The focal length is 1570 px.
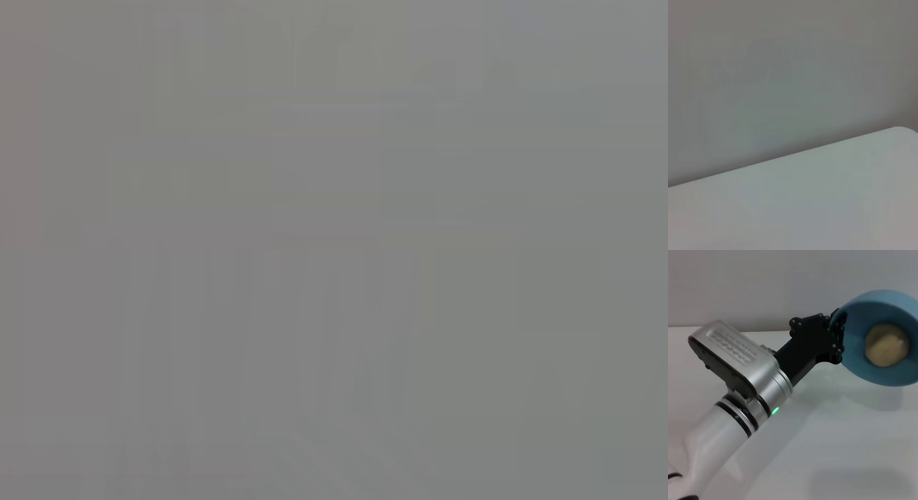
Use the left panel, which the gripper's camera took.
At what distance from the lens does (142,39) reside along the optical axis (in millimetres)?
435

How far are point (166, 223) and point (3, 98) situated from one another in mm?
54

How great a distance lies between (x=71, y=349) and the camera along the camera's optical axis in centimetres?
41.1

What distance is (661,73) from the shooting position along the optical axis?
0.569 metres

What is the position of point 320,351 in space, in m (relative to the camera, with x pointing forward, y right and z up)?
(0.461, -0.004, -0.030)

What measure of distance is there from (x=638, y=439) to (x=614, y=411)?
0.049 feet

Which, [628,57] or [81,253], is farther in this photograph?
[628,57]

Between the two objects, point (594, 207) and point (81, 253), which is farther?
point (594, 207)

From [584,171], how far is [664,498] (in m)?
0.119

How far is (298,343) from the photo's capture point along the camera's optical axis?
1.496ft

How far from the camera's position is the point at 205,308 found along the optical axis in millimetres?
438

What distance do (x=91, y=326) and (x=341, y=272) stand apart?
0.281 ft

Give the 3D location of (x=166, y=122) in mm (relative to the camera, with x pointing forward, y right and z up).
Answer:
(437, -45, 35)

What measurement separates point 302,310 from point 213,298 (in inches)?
1.24

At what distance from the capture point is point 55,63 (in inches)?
16.48

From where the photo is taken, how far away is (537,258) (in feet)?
1.710

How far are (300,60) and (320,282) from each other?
65 mm

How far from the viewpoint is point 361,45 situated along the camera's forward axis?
0.483 m

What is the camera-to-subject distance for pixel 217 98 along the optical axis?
0.448 meters

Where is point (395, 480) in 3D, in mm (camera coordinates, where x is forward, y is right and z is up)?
(472, 19, -70)
